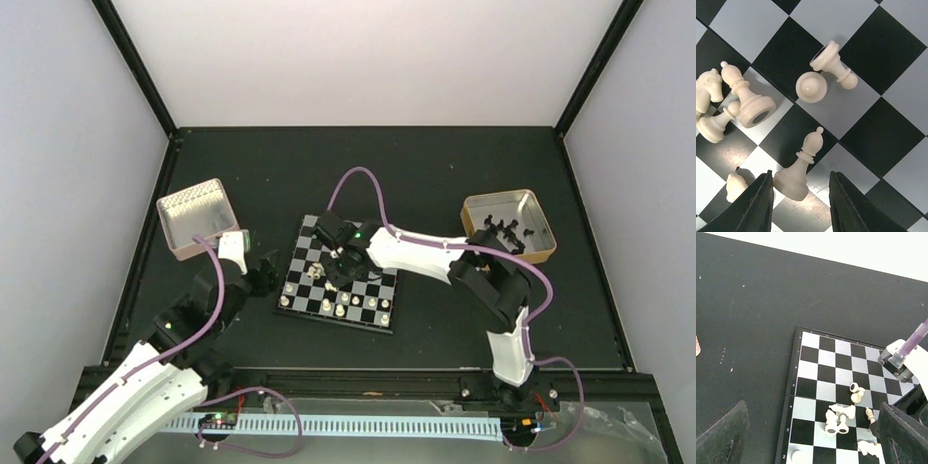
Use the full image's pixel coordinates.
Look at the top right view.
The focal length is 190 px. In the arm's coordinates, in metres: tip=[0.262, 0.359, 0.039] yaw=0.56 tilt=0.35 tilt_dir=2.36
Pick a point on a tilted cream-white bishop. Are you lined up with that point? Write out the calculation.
Tilted cream-white bishop: at (802, 166)
Where the gripper would land: (801, 182)
Offset right in the picture ≈ 0.000 m
Offset up in the picture ≈ 0.007 m
Picture right, in the arm's axes = (cos(yaw), sin(yaw)) = (cos(0.56), sin(0.56)) = (0.847, 0.531)
Picture up, in the arm's axes = (-sin(yaw), cos(yaw)) = (-0.531, 0.847)
Move = offset right * picture right + offset up * picture up = 0.000 * (0.847, 0.531) + 0.007 * (-0.531, 0.847) = (-0.004, 0.006) m
New position = tip + move = (0.262, 0.359) + (-0.004, 0.006) = (0.258, 0.365) m
Length of the move = sqrt((-0.004)^2 + 0.006^2) = 0.007 m
Lined up (within 0.02 m)? 0.007 < 0.02, so yes
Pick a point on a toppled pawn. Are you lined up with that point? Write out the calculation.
Toppled pawn: at (836, 63)
Where the gripper would land: (801, 182)
Offset right in the picture ≈ 0.016 m
Offset up in the picture ≈ 0.058 m
Picture right, in the arm's axes = (cos(yaw), sin(yaw)) = (cos(0.56), sin(0.56)) = (0.847, 0.531)
Picture up, in the arm's axes = (-sin(yaw), cos(yaw)) = (-0.531, 0.847)
Move = offset right * picture right + offset up * picture up = 0.016 * (0.847, 0.531) + 0.058 * (-0.531, 0.847) = (-0.017, 0.058) m
New position = tip + move = (0.262, 0.359) + (-0.017, 0.058) = (0.245, 0.417) m
Length of the move = sqrt((-0.017)^2 + 0.058^2) = 0.060 m
Lined up (within 0.02 m)? 0.060 >= 0.02, so no
